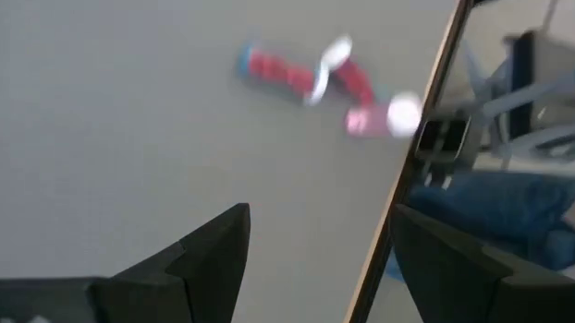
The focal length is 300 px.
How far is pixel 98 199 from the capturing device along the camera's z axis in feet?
0.58

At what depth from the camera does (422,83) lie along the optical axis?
0.30 meters

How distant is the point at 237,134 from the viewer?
0.704ft

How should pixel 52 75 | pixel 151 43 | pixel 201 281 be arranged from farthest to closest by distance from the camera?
pixel 151 43, pixel 52 75, pixel 201 281

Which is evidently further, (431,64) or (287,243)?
(431,64)

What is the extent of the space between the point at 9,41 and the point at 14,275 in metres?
0.12

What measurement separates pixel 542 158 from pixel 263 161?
1.46m

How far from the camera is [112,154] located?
181mm

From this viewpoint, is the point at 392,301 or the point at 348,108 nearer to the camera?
the point at 348,108

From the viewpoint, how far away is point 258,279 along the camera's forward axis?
22.7 centimetres

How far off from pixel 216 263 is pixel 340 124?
0.20 m

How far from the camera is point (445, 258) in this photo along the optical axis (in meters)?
0.07

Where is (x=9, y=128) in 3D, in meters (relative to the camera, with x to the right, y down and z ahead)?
(-0.146, -0.017, 0.159)

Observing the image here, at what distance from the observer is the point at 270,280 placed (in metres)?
0.23

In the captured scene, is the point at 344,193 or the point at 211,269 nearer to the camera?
the point at 211,269

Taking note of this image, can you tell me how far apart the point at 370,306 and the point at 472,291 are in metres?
0.25

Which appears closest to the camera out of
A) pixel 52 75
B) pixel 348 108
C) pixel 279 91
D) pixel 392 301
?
pixel 52 75

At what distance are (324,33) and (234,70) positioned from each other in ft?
0.28

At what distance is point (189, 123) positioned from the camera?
0.655ft

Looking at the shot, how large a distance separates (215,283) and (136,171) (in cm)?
13.8

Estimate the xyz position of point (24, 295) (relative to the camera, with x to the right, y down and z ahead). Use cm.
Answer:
(-3.1, 1.6, 3.6)

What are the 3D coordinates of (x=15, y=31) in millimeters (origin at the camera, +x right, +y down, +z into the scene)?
(-142, -68, 159)

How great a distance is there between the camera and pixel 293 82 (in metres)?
0.23
